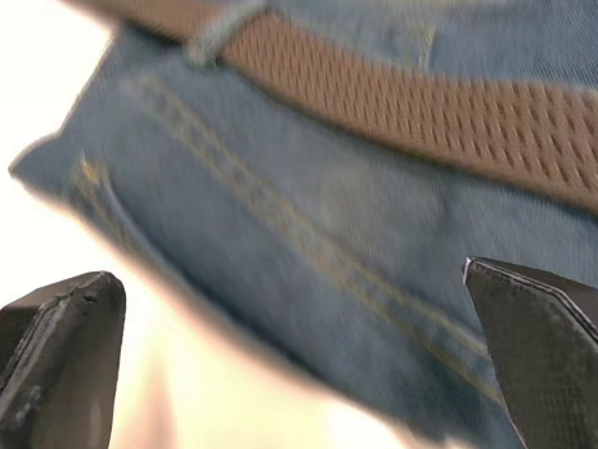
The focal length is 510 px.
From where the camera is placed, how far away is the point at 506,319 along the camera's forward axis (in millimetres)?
90

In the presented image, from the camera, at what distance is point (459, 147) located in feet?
0.512

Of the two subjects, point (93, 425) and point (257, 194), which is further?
point (257, 194)

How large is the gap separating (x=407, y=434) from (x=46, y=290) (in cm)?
10.7

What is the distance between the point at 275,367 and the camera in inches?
6.07

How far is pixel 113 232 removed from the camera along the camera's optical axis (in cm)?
17.5

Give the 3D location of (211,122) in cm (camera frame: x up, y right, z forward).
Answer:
(3.8, -3.3, 18.9)

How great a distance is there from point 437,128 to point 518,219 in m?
0.039

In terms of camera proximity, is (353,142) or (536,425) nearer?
(536,425)

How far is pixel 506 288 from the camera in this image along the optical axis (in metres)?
0.089

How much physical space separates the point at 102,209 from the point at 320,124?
8.3cm

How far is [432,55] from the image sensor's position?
19.3 cm

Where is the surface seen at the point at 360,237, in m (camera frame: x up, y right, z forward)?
(-0.004, 0.019, 0.156)

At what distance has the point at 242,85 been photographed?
19.8 centimetres

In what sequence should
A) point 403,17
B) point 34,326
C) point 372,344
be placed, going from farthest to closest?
point 403,17
point 372,344
point 34,326

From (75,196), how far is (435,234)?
0.424 feet

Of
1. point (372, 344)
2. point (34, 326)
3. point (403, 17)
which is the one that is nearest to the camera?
point (34, 326)

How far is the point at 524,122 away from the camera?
0.505ft

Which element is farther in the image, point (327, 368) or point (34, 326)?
point (327, 368)

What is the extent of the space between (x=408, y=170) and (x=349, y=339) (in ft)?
0.183

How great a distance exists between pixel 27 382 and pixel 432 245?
0.377ft

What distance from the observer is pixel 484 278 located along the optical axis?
98 mm

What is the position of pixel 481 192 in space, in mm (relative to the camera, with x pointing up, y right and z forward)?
(9, 52, 149)
